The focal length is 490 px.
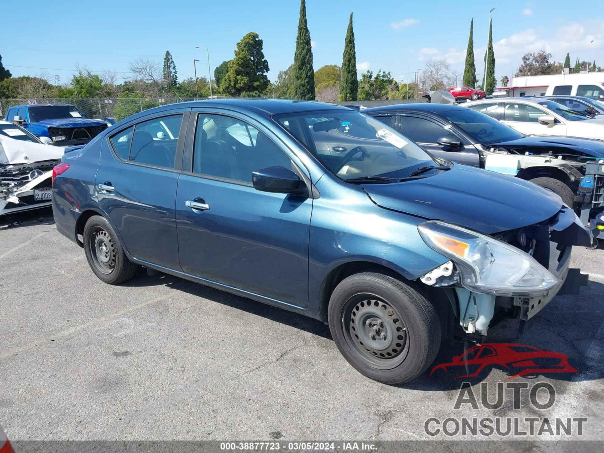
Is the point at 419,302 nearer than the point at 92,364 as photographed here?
Yes

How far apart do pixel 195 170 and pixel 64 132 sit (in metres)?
10.8

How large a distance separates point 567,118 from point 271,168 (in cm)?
1003

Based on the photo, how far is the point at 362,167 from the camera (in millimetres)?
3619

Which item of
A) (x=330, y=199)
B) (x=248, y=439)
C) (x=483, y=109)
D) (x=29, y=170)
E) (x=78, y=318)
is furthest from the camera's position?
(x=483, y=109)

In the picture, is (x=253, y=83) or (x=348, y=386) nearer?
(x=348, y=386)

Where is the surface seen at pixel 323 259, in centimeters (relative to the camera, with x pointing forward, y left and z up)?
(323, -14, -21)

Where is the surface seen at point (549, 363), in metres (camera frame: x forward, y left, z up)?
(3.42, -1.71, -0.95)

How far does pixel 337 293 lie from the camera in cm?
321

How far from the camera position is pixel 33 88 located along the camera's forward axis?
36.0m

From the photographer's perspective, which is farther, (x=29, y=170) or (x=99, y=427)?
(x=29, y=170)

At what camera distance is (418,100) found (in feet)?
105

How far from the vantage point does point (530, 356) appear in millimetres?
3514

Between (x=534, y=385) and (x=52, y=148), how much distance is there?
8.07m

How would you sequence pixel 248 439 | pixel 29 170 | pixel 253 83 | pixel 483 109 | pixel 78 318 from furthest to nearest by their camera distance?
pixel 253 83 > pixel 483 109 > pixel 29 170 > pixel 78 318 > pixel 248 439

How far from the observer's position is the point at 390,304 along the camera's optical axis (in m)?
2.99

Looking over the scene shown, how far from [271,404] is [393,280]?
107 cm

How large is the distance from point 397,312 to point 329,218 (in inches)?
29.0

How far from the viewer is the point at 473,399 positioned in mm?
3039

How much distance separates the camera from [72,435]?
2.79 meters

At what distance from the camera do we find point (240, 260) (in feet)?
12.2

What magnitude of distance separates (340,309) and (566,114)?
33.8 feet

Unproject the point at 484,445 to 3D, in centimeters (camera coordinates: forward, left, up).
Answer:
(266, -98, -118)
